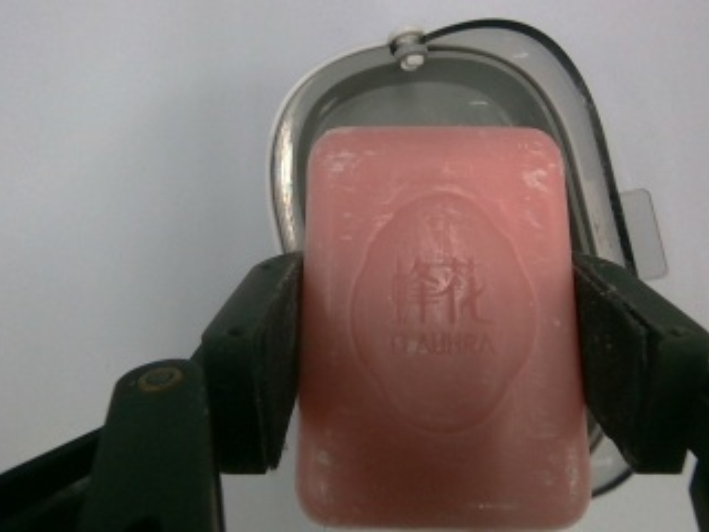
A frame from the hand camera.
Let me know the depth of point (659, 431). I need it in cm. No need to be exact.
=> Approx. 6 cm
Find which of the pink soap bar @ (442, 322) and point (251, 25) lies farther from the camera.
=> Point (251, 25)
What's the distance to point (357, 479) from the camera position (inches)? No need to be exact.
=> Approx. 3 in
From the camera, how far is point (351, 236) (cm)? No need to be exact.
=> Approx. 8 cm
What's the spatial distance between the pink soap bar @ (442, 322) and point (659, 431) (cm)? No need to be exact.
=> Approx. 3 cm
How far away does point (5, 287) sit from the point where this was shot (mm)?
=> Approx. 202 mm
